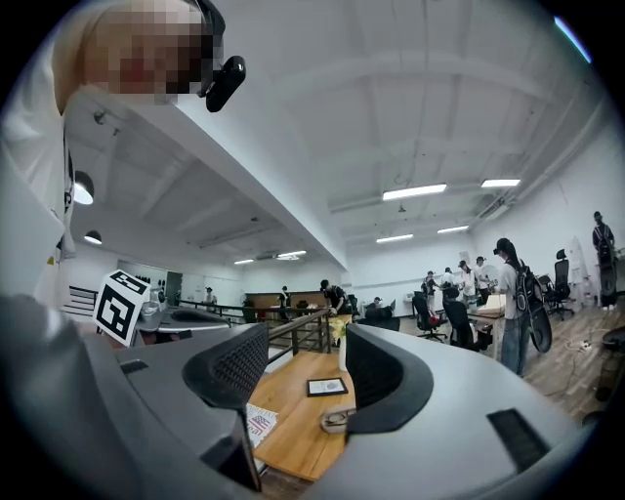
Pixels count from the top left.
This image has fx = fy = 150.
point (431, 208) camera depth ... 378.9 centimeters
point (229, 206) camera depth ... 345.8 centimeters
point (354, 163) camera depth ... 263.3 centimeters
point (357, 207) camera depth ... 368.2 centimeters
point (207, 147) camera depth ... 72.7 centimeters
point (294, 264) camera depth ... 653.7 centimeters
